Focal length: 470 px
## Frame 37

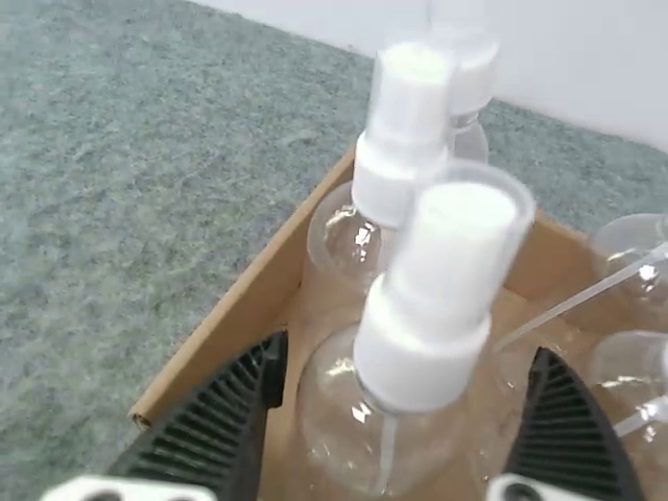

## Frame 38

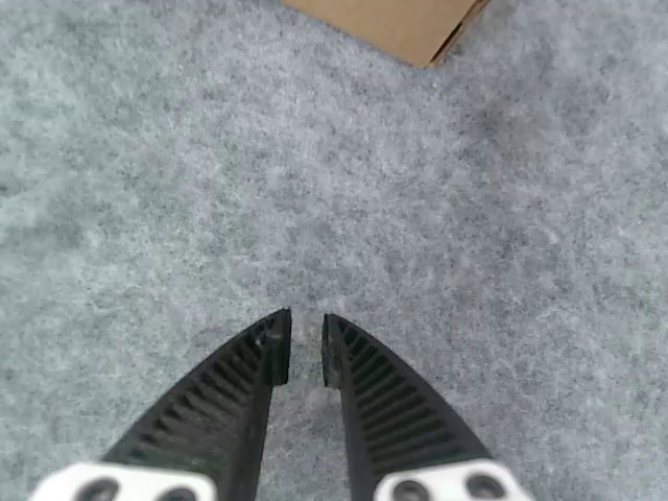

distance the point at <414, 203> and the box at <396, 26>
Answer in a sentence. As the crow flies, the point at <414, 203> to the box at <396, 26> is 52 mm.
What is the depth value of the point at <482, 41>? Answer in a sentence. The estimated depth of the point at <482, 41> from the camera is 154 mm.
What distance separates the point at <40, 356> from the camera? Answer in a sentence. The camera depth at the point at <40, 356> is 129 mm.
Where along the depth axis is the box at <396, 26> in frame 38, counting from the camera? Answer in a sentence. Looking through the camera, the box at <396, 26> in frame 38 is about 138 mm away.
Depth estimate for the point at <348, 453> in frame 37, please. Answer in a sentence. Relative to the camera, the point at <348, 453> in frame 37 sits at a depth of 132 mm.
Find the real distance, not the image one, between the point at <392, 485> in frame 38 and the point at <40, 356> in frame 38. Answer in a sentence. The 3D distance between the point at <392, 485> in frame 38 and the point at <40, 356> in frame 38 comes to 107 mm.
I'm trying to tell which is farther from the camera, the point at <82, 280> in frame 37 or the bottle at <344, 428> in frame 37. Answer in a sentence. Seen from the camera, of the point at <82, 280> in frame 37 and the bottle at <344, 428> in frame 37 the further one is the point at <82, 280> in frame 37.
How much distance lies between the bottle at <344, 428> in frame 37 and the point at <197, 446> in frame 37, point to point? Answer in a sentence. Taking depth into account, the bottle at <344, 428> in frame 37 and the point at <197, 446> in frame 37 are 51 mm apart.
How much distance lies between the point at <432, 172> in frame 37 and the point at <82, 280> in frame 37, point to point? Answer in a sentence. The distance from the point at <432, 172> in frame 37 to the point at <82, 280> in frame 37 is 195 mm.
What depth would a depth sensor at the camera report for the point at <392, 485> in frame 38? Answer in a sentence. Judging by eye, the point at <392, 485> in frame 38 is 73 mm from the camera.
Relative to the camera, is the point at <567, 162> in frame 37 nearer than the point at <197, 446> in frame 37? no
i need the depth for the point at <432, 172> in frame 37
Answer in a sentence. Seen from the camera, the point at <432, 172> in frame 37 lies at a depth of 139 mm.
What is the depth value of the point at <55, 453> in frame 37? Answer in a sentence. The point at <55, 453> in frame 37 lies at roughly 195 mm from the camera.
